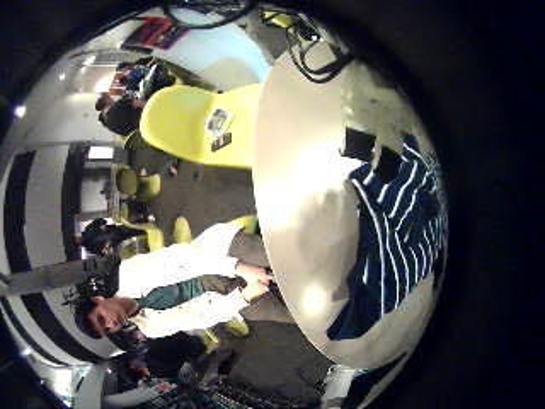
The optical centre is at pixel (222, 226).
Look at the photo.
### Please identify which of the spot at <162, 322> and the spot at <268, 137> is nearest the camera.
Of the spot at <162, 322> and the spot at <268, 137>, the lower depth value goes to the spot at <268, 137>.

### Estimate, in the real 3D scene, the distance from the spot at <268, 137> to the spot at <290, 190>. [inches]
The distance separating the spot at <268, 137> and the spot at <290, 190> is roughly 4.4 inches.

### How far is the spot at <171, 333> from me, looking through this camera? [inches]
The spot at <171, 333> appears at a camera distance of 20.3 inches.

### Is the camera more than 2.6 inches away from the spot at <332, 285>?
yes

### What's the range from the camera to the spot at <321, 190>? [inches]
In this image, the depth of the spot at <321, 190> is roughly 6.4 inches.

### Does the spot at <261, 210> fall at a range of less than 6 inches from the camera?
no

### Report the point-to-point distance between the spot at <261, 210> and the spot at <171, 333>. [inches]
Measured in 3D, the distance from the spot at <261, 210> to the spot at <171, 333> is 29.1 inches.

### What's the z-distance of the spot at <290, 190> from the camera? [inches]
The spot at <290, 190> is at a depth of 7.7 inches.

